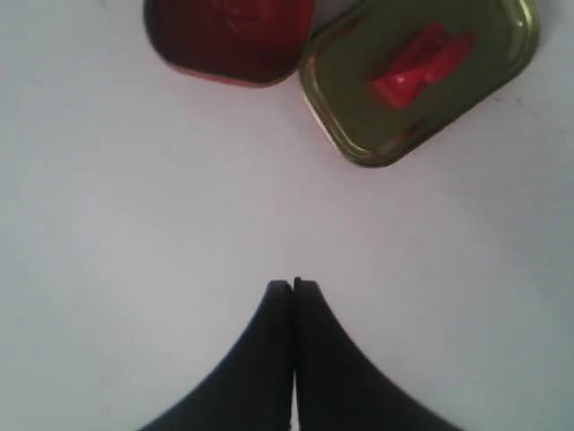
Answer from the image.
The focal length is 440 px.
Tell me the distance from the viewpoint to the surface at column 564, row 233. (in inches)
11.0
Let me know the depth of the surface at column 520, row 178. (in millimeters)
269
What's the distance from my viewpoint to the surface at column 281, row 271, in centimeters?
26.6
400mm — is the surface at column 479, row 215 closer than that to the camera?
Yes.
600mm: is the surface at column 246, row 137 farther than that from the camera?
No.
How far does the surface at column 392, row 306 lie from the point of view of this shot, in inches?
10.9
